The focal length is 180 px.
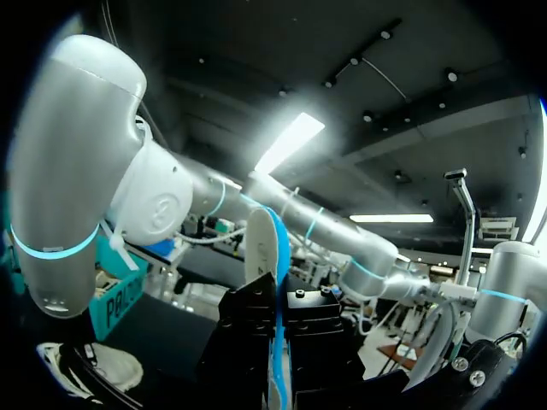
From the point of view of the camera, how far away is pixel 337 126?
87.52 inches

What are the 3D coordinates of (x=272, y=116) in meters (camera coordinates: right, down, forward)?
(-0.095, -1.417, 2.487)

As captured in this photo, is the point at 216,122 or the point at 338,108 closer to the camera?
the point at 338,108

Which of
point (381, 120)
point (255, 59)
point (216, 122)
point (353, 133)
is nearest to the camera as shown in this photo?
point (255, 59)

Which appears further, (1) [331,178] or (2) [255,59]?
(1) [331,178]

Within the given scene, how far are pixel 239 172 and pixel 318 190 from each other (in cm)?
199.8

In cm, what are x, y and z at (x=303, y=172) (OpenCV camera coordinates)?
(50.6, -75.2, 352.8)

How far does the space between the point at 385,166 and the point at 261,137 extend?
220.7cm

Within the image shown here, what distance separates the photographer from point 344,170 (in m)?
3.038

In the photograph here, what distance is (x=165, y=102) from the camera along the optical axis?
8.670 feet

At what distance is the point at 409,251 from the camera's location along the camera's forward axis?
4598 millimetres

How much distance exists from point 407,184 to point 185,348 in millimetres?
3531

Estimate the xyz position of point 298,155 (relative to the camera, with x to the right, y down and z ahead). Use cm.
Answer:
(36.7, -99.5, 316.4)

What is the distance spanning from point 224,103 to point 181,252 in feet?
7.673

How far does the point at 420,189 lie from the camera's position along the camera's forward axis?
2535 mm

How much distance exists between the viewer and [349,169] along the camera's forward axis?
111.23 inches

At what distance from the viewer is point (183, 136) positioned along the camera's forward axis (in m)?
3.878

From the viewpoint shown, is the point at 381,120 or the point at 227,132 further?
the point at 227,132

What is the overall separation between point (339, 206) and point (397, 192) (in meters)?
1.702

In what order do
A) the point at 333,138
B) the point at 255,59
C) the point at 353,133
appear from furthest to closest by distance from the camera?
the point at 333,138
the point at 353,133
the point at 255,59

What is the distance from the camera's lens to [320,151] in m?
2.844

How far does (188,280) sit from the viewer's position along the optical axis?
3.993 ft

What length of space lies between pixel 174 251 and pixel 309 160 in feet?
8.689
